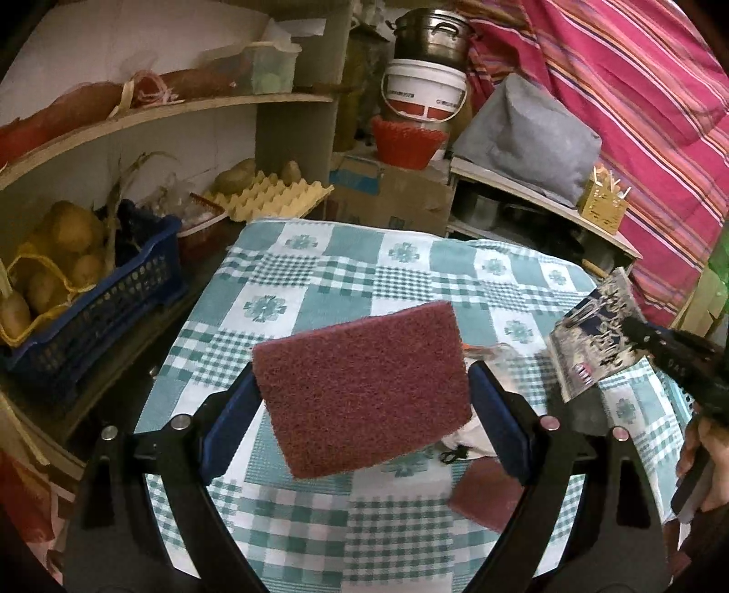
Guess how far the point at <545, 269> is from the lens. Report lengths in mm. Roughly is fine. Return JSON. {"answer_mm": 472}
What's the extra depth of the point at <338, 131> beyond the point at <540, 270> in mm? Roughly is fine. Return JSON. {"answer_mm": 312}
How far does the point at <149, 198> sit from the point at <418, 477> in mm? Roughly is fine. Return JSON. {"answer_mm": 621}
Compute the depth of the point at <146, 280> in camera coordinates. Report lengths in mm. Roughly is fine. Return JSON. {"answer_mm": 317}
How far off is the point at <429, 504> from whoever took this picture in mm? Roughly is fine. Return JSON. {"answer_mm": 164}
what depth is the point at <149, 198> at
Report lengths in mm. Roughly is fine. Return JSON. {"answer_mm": 417}
